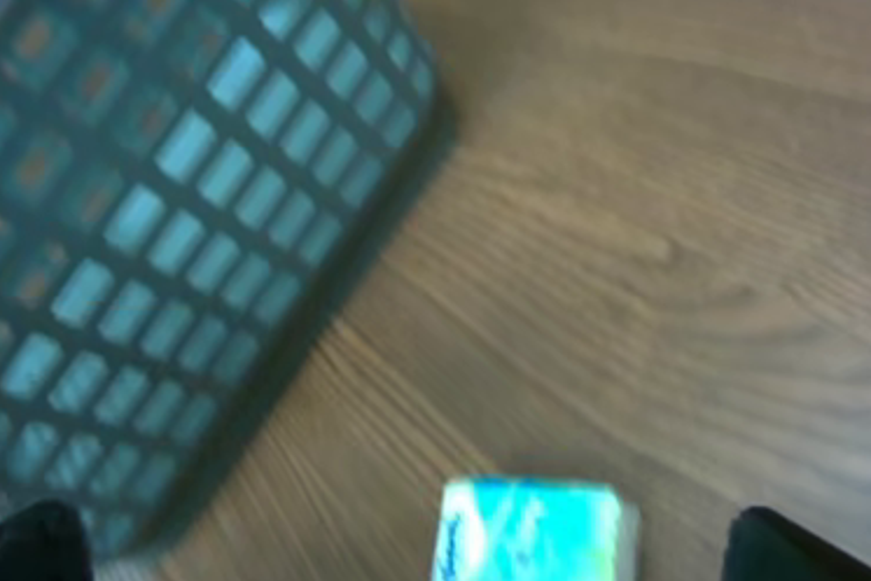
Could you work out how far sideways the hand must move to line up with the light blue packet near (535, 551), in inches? right by 1.7 in
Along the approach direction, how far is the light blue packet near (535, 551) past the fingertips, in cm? 13.4 cm
